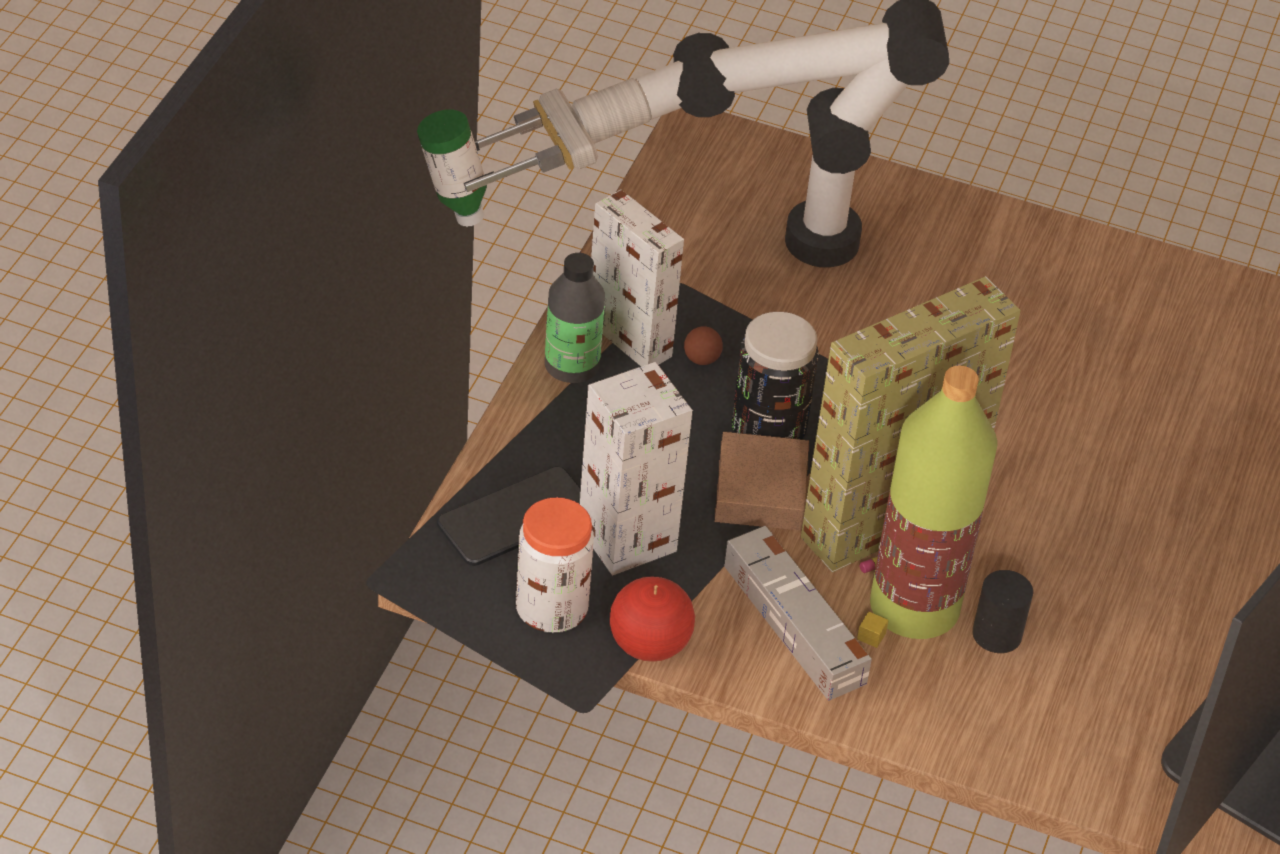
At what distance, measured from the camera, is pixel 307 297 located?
309.6cm

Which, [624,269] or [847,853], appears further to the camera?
[847,853]

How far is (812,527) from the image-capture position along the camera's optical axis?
2.850m

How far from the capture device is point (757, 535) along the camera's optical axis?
9.269 feet

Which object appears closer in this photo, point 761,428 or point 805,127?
point 761,428

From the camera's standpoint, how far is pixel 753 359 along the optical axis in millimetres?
2877

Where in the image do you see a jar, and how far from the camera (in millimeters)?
[775, 377], 2874 millimeters

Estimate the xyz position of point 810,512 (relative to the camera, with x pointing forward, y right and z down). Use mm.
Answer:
(2842, 165, 83)

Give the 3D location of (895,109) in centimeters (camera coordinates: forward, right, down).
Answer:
(470.7, 41.1, -51.0)

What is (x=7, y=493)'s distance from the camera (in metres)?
4.015

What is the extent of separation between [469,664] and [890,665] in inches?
46.57

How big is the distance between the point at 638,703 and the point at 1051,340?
0.969 m

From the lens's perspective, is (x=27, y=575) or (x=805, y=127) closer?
(x=27, y=575)

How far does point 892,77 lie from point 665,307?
33.0 centimetres

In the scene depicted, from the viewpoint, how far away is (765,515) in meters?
2.873

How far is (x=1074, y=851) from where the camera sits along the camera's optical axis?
371.4cm

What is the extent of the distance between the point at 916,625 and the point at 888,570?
0.219ft

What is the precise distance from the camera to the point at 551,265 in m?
4.402
